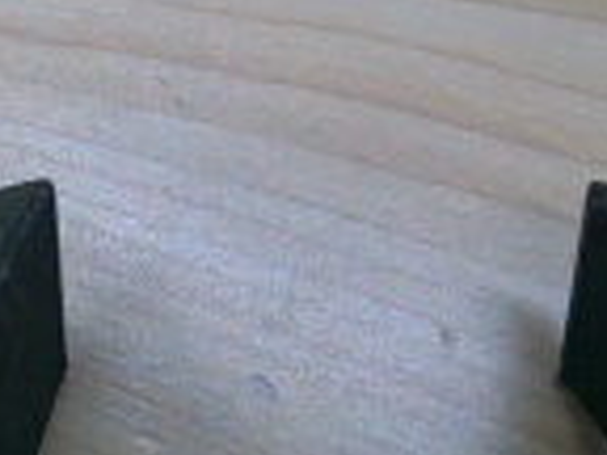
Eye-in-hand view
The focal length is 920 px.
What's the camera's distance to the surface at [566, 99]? 12.6 cm
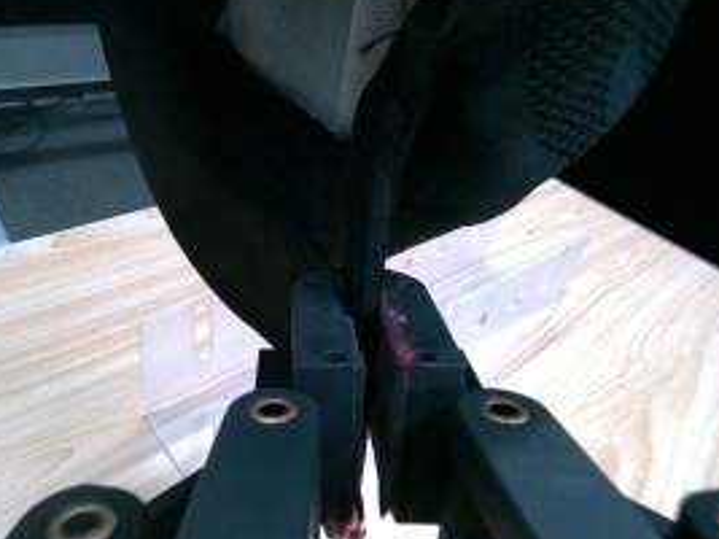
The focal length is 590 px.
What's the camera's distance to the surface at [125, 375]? 31.3 cm
